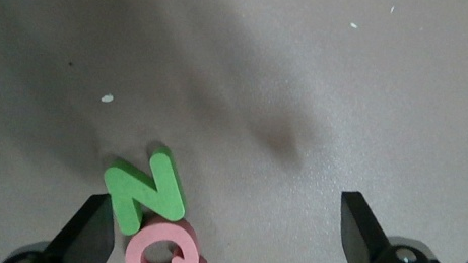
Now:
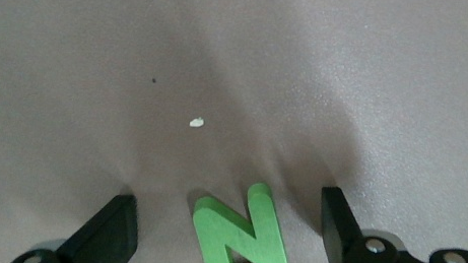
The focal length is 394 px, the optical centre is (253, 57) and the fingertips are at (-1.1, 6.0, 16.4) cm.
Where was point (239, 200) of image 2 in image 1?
[143, 161]
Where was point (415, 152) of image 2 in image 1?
[308, 121]
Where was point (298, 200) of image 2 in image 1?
[195, 159]
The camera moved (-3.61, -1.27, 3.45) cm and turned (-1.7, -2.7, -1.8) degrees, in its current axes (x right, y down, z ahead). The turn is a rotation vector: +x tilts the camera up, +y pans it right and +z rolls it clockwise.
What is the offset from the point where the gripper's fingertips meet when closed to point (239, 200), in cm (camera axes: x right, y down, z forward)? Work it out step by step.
Same point in image 1: (143, 161)
Lens distortion: small
With the camera's turn undone = (143, 161) rotated by (1.7, 2.7, 1.8) degrees = (161, 144)
Disparity in x = 161 - 239 = -78 px
Pixels from centre = 161 - 253 = -92 px
Depth = (focal length × move right - pixels from centre × move ahead) / disparity = (394 × (-3.61) - (-92) × 3.45) / (-78) = (-1422.34 - (-317.4)) / (-78) = -1104.94 / (-78) = 14.2 cm
Right of the camera = (x - centre x) × depth / focal length = (239 - 253) × 14.2 / 394 = -0.5 cm
Down from the camera = (y - centre y) × depth / focal length = (200 - 57) × 14.2 / 394 = 5.2 cm
Offset = (right, down, depth) - fingertips = (-0.5, 5.2, 14.2) - (-1.1, 6.0, 16.4) = (0.6, -0.8, -2.2) cm
If I closed now, would that point be between the fingertips? maybe
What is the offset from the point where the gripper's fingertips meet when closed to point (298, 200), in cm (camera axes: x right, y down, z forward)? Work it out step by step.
Same point in image 1: (195, 159)
Lens distortion: small
With the camera's turn undone = (195, 159) rotated by (1.7, 2.7, 1.8) degrees = (211, 144)
Disparity in x = 211 - 298 = -87 px
Pixels from centre = 211 - 253 = -42 px
Depth = (focal length × move right - pixels from centre × move ahead) / disparity = (394 × (-3.61) - (-42) × 3.45) / (-87) = (-1422.34 - (-144.9)) / (-87) = -1277.44 / (-87) = 14.7 cm
Right of the camera = (x - centre x) × depth / focal length = (298 - 253) × 14.7 / 394 = 1.7 cm
Down from the camera = (y - centre y) × depth / focal length = (200 - 57) × 14.7 / 394 = 5.3 cm
Offset = (right, down, depth) - fingertips = (1.7, 5.3, 14.7) - (-1.1, 6.0, 16.4) = (2.8, -0.7, -1.7) cm
If I closed now, would that point be between the fingertips? maybe
